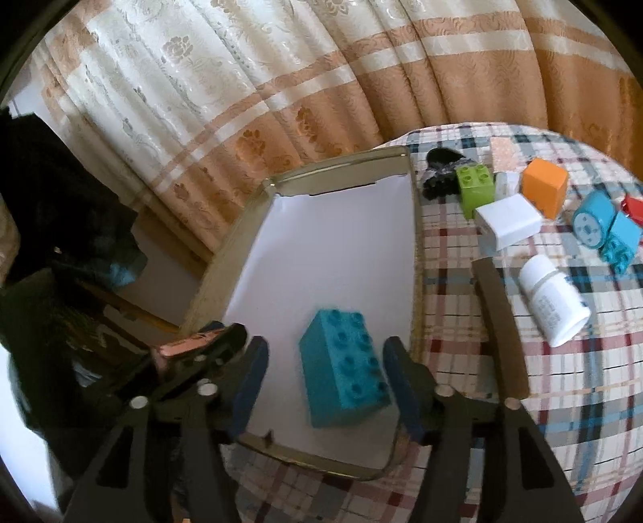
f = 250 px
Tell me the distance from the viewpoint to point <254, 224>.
Approximately 29.9 cm
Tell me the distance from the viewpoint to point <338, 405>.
Approximately 11.7 cm
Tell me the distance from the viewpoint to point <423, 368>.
Approximately 8.9 cm
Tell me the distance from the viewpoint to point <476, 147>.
Approximately 24.2 cm
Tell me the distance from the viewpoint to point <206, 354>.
Approximately 13.4 cm
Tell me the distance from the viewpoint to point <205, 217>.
Approximately 83.1 cm
